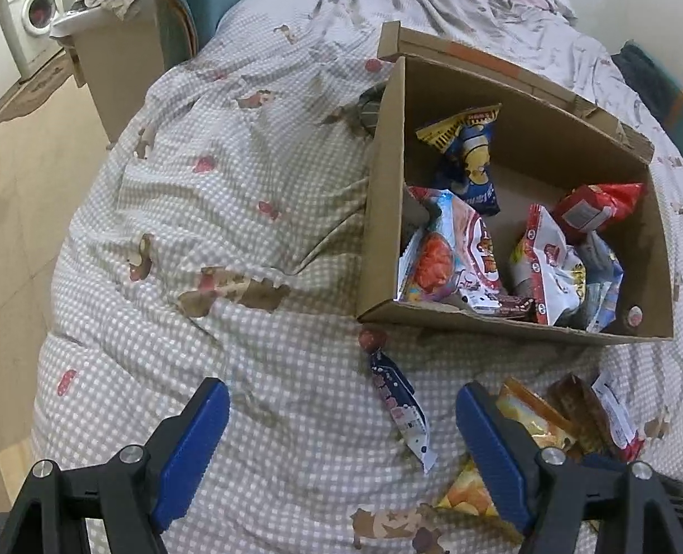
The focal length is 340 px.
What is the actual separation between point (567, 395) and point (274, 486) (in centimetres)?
23.8

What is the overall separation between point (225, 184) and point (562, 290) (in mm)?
294

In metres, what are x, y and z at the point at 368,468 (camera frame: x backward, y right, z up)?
(-0.195, 0.017, -0.122)

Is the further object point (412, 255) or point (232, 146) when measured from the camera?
point (232, 146)

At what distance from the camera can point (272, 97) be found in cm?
36.7

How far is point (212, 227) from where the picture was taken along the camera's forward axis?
0.897ft

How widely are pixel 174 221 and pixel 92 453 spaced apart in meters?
0.202

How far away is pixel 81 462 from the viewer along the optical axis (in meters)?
0.136

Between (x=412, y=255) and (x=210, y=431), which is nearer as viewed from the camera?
(x=210, y=431)

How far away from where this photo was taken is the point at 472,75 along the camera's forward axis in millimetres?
211

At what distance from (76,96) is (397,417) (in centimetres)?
188.3

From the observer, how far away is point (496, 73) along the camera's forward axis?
35.1 cm

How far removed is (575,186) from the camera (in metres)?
0.312

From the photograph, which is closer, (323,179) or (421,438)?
(421,438)

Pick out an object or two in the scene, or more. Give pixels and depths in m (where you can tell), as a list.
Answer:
- washing machine [35,10]
- yellow chip bag [529,417]
- beige checked quilt [228,216]: 0.275 m
- floor [5,216]
- open cardboard box [384,188]

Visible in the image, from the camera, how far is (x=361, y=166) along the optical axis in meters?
0.313

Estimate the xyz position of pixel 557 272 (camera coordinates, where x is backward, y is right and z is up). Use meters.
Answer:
(-0.225, 0.164, 0.006)

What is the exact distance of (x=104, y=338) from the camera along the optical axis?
20.7 centimetres
